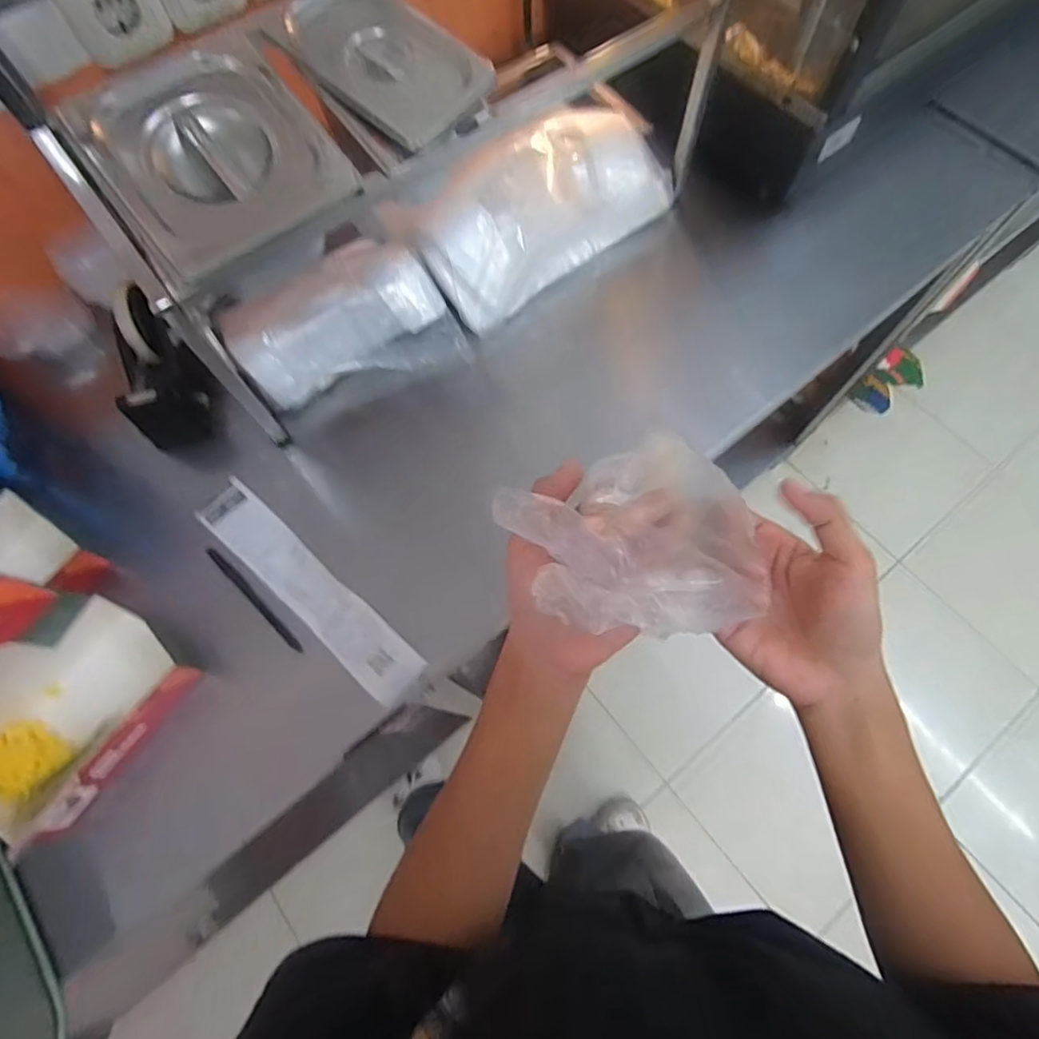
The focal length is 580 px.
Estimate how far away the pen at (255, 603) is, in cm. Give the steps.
Opposite edges: (208, 548), (303, 652)
True size across the view ≈ 14.4 cm
Apparent size = √((303 − 208)² + (652 − 548)²) = 141 px
Distance = focal length × true size ÷ apparent size = 580 × 14.4 ÷ 141 = 59.2 cm
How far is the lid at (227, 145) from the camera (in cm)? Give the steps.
Opposite edges: (119, 212), (306, 109)
True size across the view ≈ 16.6 cm
Apparent size = √((306 − 119)² + (212 − 109)²) = 213 px
Distance = focal length × true size ÷ apparent size = 580 × 16.6 ÷ 213 = 45.2 cm
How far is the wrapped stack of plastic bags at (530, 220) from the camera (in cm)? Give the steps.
Opposite edges: (434, 276), (642, 135)
True size across the view ≈ 29.6 cm
Apparent size = √((642 − 434)² + (276 − 135)²) = 251 px
Distance = focal length × true size ÷ apparent size = 580 × 29.6 ÷ 251 = 68.4 cm
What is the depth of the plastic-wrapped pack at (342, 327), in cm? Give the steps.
Opposite edges: (244, 375), (432, 282)
True size across the view ≈ 23.5 cm
Apparent size = √((432 − 244)² + (375 − 282)²) = 210 px
Distance = focal length × true size ÷ apparent size = 580 × 23.5 ÷ 210 = 64.9 cm
